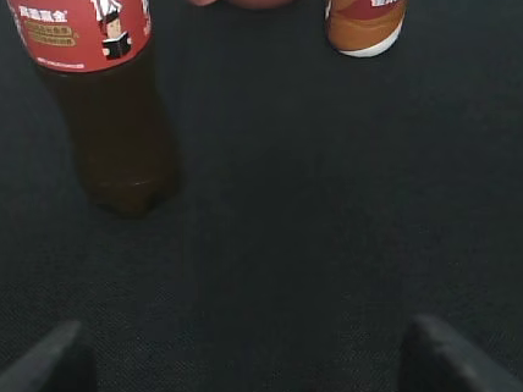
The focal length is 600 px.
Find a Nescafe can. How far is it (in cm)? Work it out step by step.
Pixel: (367, 9)
Endpoints: (325, 14), (405, 14)
Apparent size = 405 - 325 = 80 px
Physical size ≈ 4.3 cm
Depth = focal length × physical size / apparent size = 600 × 4.3 / 80 = 32.2 cm
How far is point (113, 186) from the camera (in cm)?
26.3
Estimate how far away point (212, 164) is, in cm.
29.7
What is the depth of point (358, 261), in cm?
26.0
